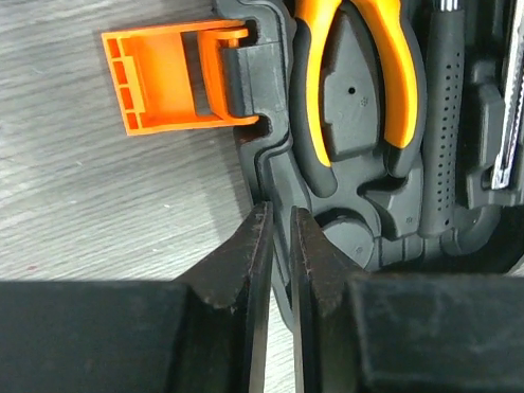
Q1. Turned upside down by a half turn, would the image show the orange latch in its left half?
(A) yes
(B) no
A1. B

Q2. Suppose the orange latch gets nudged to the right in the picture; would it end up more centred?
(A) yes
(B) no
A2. A

